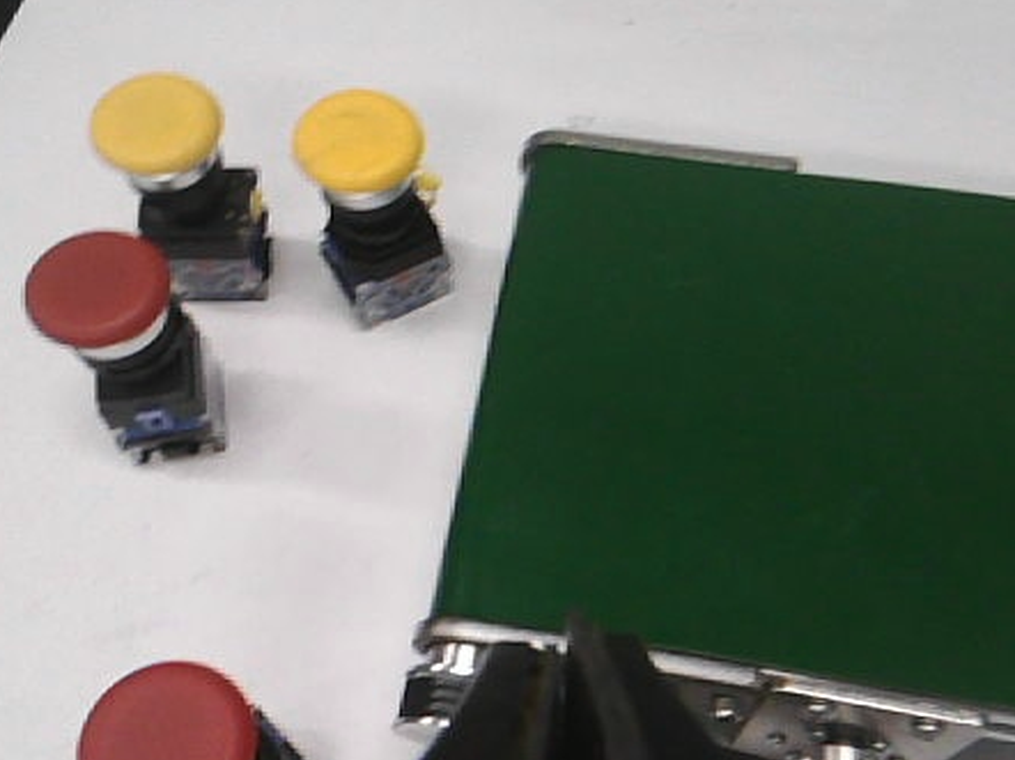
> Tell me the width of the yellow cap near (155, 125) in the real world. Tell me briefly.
roughly 3.6 centimetres
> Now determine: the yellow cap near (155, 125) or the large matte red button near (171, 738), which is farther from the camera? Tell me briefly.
The yellow cap lies farther out.
